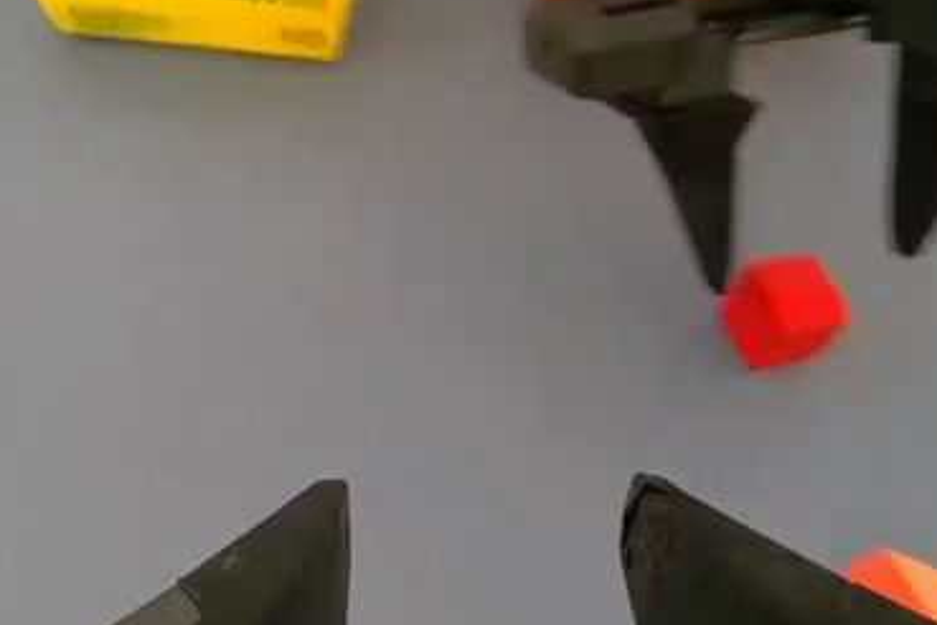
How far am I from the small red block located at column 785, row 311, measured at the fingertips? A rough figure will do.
9 inches in a straight line.
